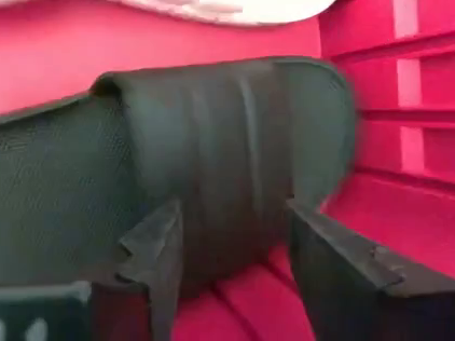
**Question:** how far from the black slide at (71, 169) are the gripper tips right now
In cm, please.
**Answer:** about 6.4 cm

